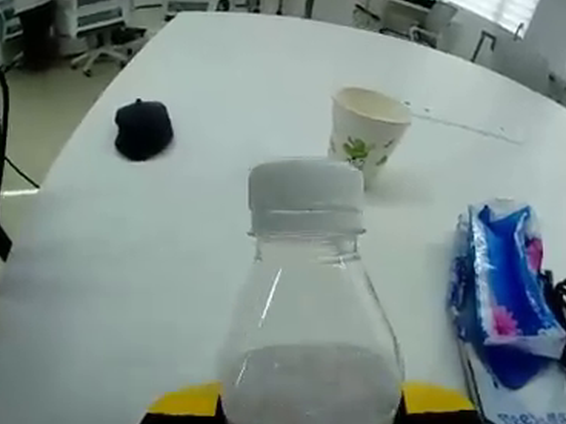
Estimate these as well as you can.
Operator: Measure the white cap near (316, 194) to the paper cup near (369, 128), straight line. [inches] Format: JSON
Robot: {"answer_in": 8.2}
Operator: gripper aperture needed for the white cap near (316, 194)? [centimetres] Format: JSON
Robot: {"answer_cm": 1.8}
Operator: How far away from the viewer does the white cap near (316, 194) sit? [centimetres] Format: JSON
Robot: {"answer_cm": 7.8}
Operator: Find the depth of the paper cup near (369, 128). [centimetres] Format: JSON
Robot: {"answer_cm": 26.1}
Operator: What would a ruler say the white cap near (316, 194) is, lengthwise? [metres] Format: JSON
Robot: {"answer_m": 0.028}
